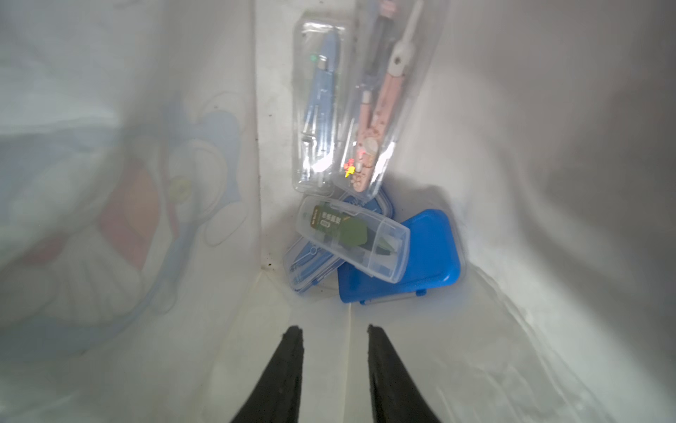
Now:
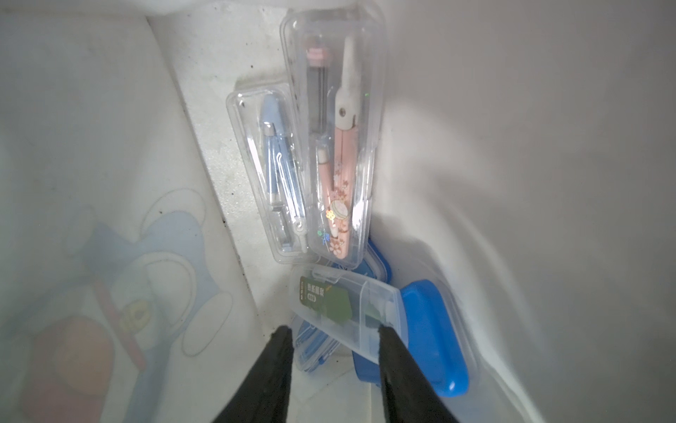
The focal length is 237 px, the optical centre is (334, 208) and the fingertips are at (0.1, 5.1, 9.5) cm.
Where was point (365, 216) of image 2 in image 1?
[388, 158]
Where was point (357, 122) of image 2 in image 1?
[406, 72]
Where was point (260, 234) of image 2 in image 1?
[283, 160]
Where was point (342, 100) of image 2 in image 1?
[400, 51]
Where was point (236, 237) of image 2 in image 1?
[262, 157]
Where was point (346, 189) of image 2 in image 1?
[381, 128]
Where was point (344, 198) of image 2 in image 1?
[377, 136]
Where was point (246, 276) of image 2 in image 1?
[261, 196]
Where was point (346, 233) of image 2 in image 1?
[370, 169]
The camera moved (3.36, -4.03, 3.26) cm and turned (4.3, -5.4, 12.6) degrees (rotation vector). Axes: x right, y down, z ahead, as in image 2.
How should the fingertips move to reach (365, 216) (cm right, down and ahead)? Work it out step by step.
Match in image 1: (388, 158)
Lens distortion: small, but non-square pixels can throw off triangulation
Estimated depth ≈ 17.0 cm
Right of the camera = (x - centre x) × depth / focal length = (365 - 334) × 17.0 / 237 = 2.2 cm
Down from the camera = (y - centre y) × depth / focal length = (216 - 208) × 17.0 / 237 = 0.6 cm
From the fingertips = (right, down, depth) - fingertips = (2.2, 0.6, 17.0) - (0.1, 5.1, 9.5) = (2.1, -4.5, 7.5) cm
Is that point where the fingertips would close? no
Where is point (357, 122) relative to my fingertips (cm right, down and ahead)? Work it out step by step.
Match in image 1: (406, 72)
Lens distortion: small, but non-square pixels can throw off triangulation
Estimated depth ≈ 13.7 cm
Right of the camera ≈ 1.3 cm
Down from the camera ≈ -4.6 cm
From the fingertips = (right, down, depth) - fingertips = (1.3, -4.6, 13.7) - (0.1, 5.1, 9.5) = (1.2, -9.7, 4.2) cm
Is that point where the fingertips would close? no
